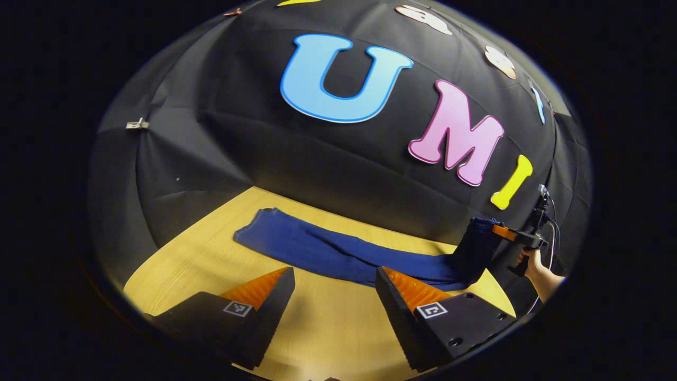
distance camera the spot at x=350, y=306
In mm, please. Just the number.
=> 304
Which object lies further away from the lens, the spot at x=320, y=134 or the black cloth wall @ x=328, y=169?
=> black cloth wall @ x=328, y=169
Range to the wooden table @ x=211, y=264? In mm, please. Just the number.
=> 271
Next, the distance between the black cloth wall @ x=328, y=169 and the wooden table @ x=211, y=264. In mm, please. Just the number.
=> 443
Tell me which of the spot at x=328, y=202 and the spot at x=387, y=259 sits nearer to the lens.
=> spot at x=387, y=259
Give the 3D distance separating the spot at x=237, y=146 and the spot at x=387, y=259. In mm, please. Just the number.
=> 641
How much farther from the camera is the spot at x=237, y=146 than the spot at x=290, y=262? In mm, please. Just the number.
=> 99
